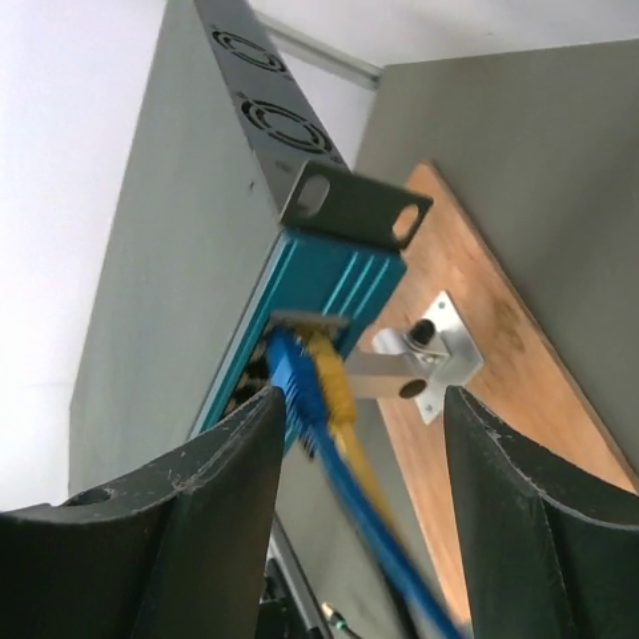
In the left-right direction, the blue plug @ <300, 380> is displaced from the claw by 1.9 cm left.
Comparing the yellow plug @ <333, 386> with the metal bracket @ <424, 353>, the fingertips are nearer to the yellow plug.
